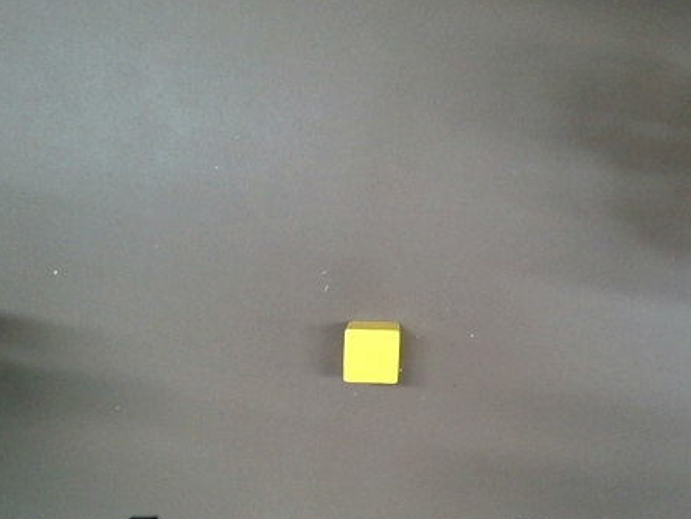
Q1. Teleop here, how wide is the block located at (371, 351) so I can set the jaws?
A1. 5.3 cm

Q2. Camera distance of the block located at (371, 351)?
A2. 53.6 cm

